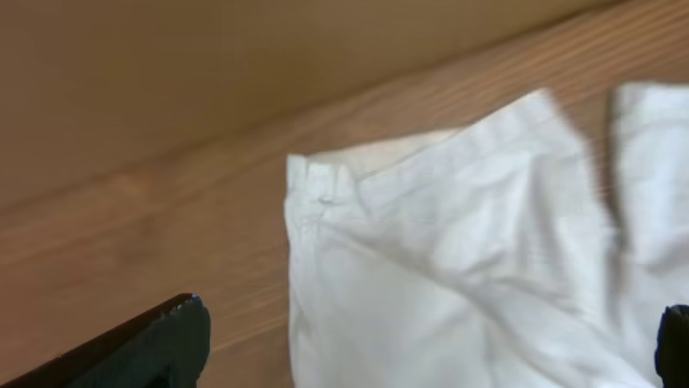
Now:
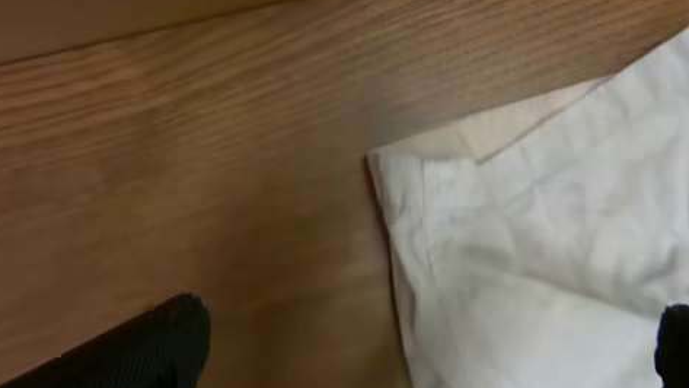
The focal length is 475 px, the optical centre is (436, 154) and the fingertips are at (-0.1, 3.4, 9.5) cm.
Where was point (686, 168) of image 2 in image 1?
[519, 196]
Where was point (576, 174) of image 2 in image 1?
[434, 191]
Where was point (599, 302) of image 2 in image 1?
[434, 282]
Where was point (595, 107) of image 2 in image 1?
[455, 145]
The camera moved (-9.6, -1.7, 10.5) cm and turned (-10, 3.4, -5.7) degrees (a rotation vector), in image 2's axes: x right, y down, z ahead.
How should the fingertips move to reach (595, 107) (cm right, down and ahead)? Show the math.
Same point in image 1: (455, 145)
Lens distortion: small
With the camera's turn undone = (455, 145) rotated by (10, -3.4, 5.7) degrees = (432, 62)
Parallax in x = 432 - 595 = -163 px
Pixels from centre = 432 - 436 = -4 px
Depth = (focal length * move right - pixels from centre * move ahead) / parallax = (475 * (-9.6) - (-4) * 10.5) / (-163) = (-4560 - (-42)) / (-163) = -4518 / (-163) = 27.7 cm
Right of the camera = (x - centre x) * depth / focal length = (595 - 436) * 27.7 / 475 = 9.3 cm
Down from the camera = (y - centre y) * depth / focal length = (107 - 154) * 27.7 / 475 = -2.7 cm
Offset = (right, down, depth) - fingertips = (9.3, -2.7, 27.7) - (-0.1, 3.4, 9.5) = (9.4, -6.1, 18.2) cm
Would closing now pinch that exact spot? no
